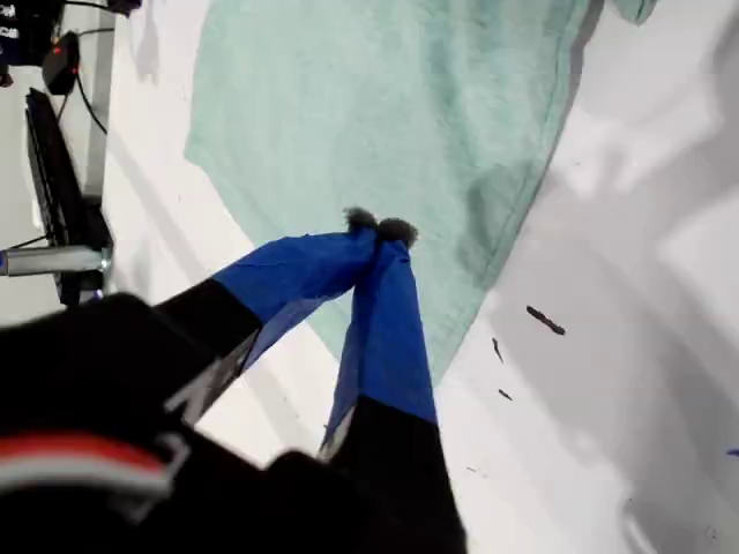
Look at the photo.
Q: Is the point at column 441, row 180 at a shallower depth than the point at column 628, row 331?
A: No.
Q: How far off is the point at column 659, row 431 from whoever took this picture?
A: 16.7 cm.
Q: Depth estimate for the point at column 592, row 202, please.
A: 16.9 cm.
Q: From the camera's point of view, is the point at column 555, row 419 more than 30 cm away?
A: No.
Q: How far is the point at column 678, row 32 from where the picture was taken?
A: 14.7 cm.
